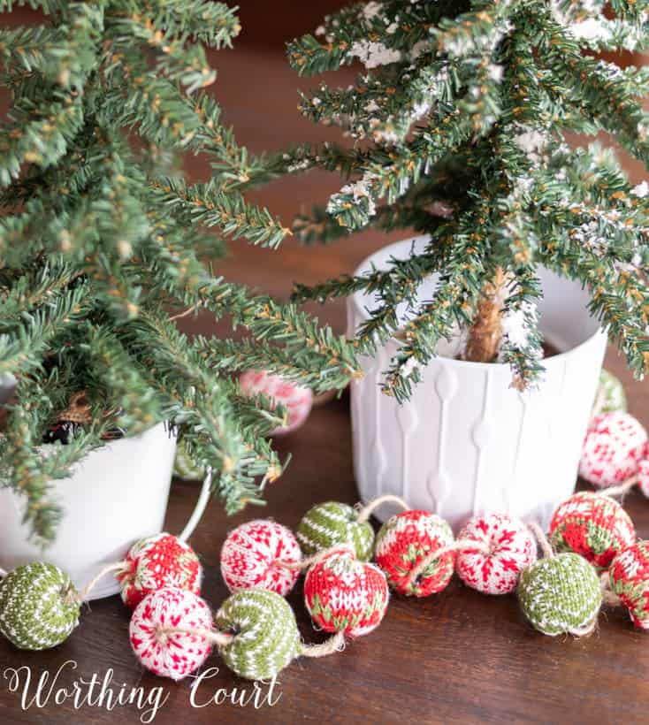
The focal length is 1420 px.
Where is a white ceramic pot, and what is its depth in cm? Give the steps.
Pixel: (477, 417)
Endpoints: (355, 468), (599, 370)
Size in the image = sqrt((599 - 355)^2 + (468 - 370)^2) = 263 px
Actual size: about 13.9 cm
Depth = focal length * actual size / size in the image = 1420 * 13.9 / 263 = 75.0 cm
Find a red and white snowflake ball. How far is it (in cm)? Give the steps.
Pixel: (165, 641)
Endpoints: (169, 676), (171, 587)
Size in the image = sqrt((171 - 169)^2 + (676 - 587)^2) = 89 px
Actual size: about 4.2 cm
Depth = focal length * actual size / size in the image = 1420 * 4.2 / 89 = 67.0 cm
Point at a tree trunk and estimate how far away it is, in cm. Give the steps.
Pixel: (487, 322)
Endpoints: (477, 362), (500, 267)
Size in the image = sqrt((500 - 477)^2 + (362 - 267)^2) = 98 px
Actual size: about 5.2 cm
Depth = focal length * actual size / size in the image = 1420 * 5.2 / 98 = 75.3 cm
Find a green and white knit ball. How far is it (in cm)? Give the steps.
Pixel: (258, 633)
Endpoints: (248, 589), (269, 679)
Size in the image = sqrt((269 - 248)^2 + (679 - 589)^2) = 92 px
Actual size: about 4.4 cm
Depth = focal length * actual size / size in the image = 1420 * 4.4 / 92 = 67.9 cm
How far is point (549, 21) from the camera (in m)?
0.654
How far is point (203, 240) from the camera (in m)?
0.633
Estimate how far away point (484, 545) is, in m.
0.721
